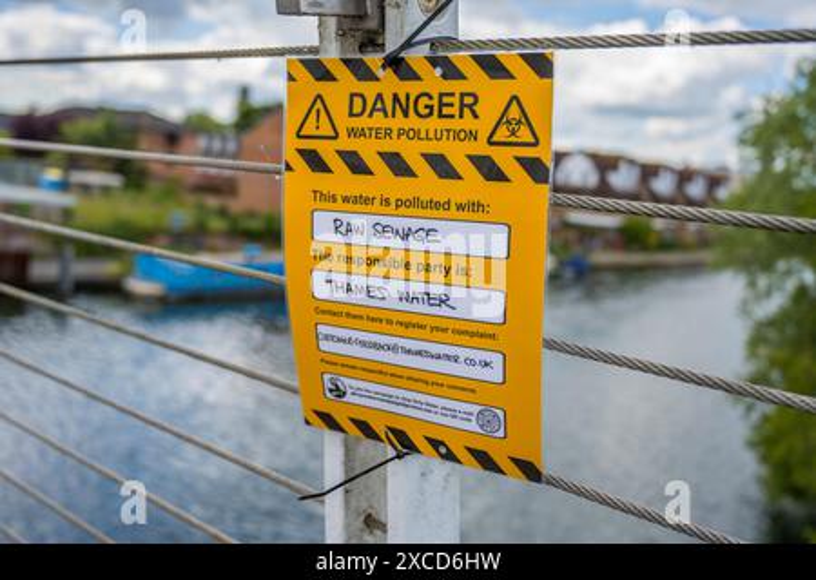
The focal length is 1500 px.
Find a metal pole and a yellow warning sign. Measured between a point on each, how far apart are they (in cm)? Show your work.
Metal pole: pixel (338, 448), depth ≈ 118.7 cm
Yellow warning sign: pixel (423, 252), depth ≈ 108.8 cm
Gap in the image plane ≈ 16.6 cm
Depth gap = 118.7 − 108.8 = 9.9 cm
Straight-line distance = √(gap in the image plane² + depth gap²) = √(16.6² + 9.9²) = 19.3 cm
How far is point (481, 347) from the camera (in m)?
1.073
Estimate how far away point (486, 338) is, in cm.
107.0
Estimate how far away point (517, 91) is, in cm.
103.8
